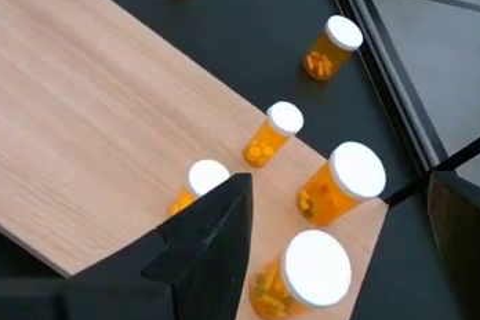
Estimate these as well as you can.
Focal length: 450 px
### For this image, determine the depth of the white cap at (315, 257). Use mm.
It's roughly 267 millimetres from the lens.

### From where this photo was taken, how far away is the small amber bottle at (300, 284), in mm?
Somewhere near 254 millimetres.

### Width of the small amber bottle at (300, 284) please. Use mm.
roughly 39 millimetres

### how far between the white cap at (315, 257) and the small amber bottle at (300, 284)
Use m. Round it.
roughly 0.02 metres

